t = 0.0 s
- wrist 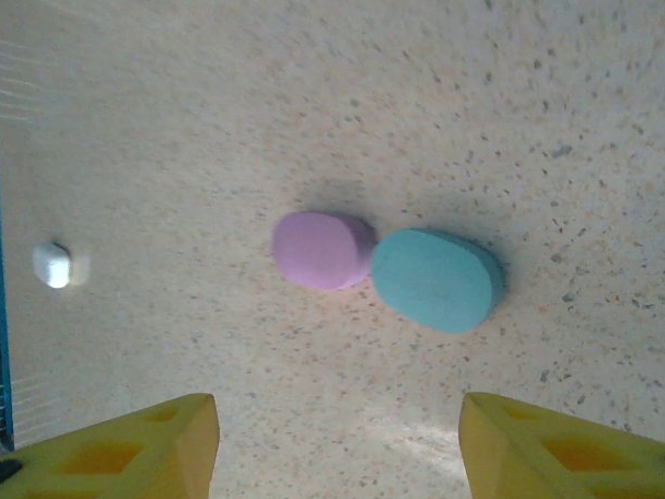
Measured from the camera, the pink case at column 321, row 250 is 9 inches away.
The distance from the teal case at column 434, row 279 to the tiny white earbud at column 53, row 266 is 17 inches.
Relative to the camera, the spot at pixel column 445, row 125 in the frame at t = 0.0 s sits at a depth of 8 inches.
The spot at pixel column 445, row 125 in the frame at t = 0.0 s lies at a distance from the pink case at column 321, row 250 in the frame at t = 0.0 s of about 3 inches.
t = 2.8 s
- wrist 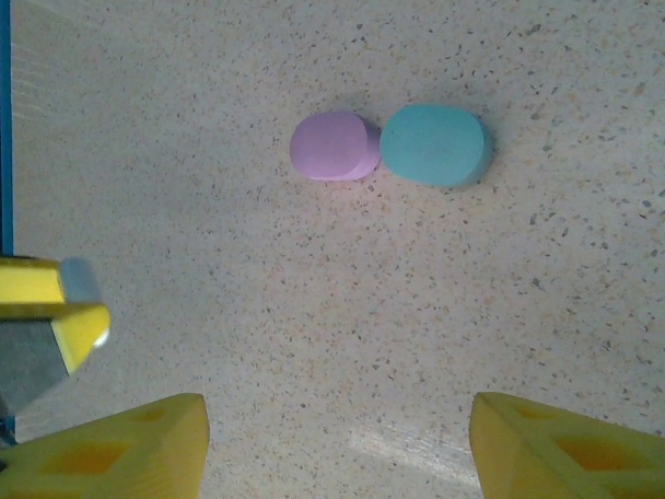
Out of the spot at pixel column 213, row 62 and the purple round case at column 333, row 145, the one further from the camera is the spot at pixel column 213, row 62.
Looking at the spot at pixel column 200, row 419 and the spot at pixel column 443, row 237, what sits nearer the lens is the spot at pixel column 200, row 419.
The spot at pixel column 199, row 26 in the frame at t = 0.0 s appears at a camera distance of 12 inches.
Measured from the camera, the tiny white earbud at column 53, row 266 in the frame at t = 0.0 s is 18 inches away.
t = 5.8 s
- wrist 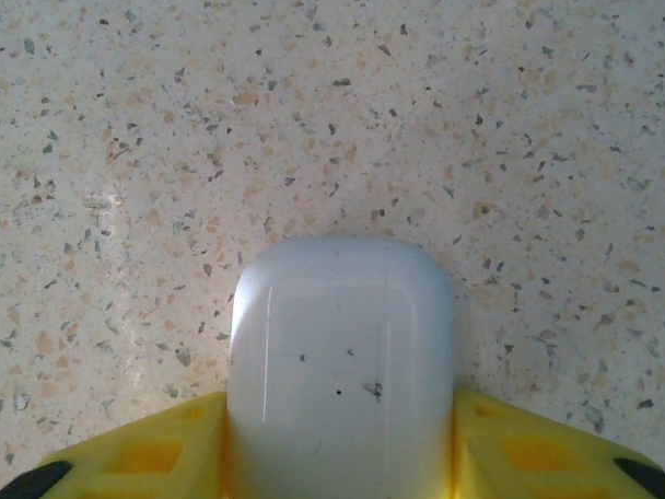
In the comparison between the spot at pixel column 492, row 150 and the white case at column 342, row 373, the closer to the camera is the white case at column 342, row 373.
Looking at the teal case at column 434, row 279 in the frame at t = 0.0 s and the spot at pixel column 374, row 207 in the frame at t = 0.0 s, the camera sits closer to the teal case at column 434, row 279 in the frame at t = 0.0 s.
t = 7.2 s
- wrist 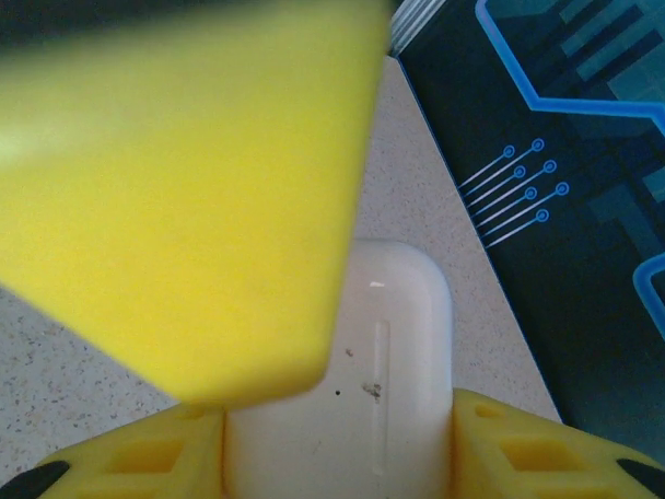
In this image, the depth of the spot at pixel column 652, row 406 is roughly 19 inches.
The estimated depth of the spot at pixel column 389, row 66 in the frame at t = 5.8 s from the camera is 4 inches.
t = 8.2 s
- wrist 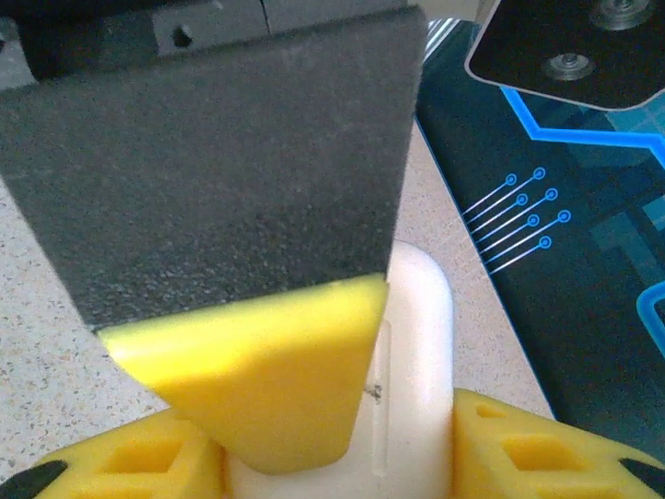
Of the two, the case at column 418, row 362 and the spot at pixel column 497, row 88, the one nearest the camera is the case at column 418, row 362.
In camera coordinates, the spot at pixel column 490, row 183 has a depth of 27 inches.
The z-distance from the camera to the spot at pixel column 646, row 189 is 20 inches.
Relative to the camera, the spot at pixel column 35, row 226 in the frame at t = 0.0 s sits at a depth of 21 inches.
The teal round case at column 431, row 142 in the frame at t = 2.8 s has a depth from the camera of 9 inches.
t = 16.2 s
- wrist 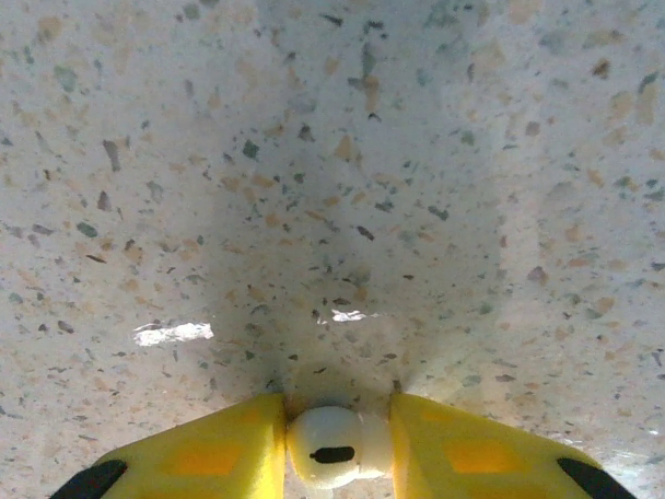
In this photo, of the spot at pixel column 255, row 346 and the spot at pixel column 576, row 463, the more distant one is the spot at pixel column 255, row 346.
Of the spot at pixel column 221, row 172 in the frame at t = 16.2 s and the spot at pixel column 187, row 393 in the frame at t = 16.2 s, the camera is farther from the spot at pixel column 187, row 393 in the frame at t = 16.2 s.
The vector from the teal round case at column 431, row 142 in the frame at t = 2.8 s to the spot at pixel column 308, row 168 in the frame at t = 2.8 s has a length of 3 inches.
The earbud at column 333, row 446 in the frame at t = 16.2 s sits 3 inches from the camera.
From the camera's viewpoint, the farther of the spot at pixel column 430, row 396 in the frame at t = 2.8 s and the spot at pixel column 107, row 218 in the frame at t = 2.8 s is the spot at pixel column 107, row 218 in the frame at t = 2.8 s.
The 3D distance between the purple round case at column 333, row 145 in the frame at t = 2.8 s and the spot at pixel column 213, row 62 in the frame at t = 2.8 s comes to 7 inches.
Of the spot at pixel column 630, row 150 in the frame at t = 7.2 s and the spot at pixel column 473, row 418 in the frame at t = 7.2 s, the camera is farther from the spot at pixel column 630, row 150 in the frame at t = 7.2 s.
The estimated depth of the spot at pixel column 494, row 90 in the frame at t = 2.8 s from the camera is 9 inches.
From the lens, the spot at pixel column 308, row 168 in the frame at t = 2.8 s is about 11 inches away.
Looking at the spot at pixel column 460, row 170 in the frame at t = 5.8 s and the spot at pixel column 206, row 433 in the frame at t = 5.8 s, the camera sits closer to the spot at pixel column 206, row 433 in the frame at t = 5.8 s.
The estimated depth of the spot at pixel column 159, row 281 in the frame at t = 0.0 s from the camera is 14 inches.
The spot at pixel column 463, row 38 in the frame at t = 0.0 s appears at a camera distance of 8 inches.
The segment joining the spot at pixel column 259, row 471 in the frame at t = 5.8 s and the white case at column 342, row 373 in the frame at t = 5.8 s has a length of 1 inch.
